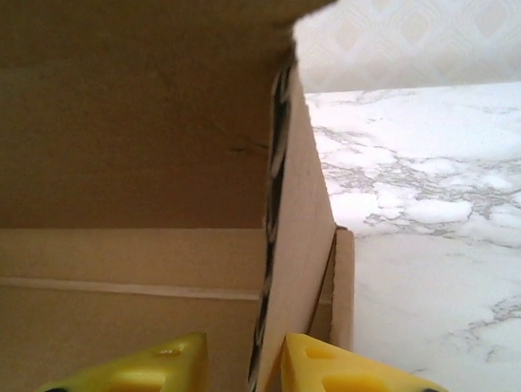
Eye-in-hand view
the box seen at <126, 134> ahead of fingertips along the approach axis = 1.7in
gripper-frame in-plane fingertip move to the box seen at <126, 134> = 1.4in to the left / 1.8in up
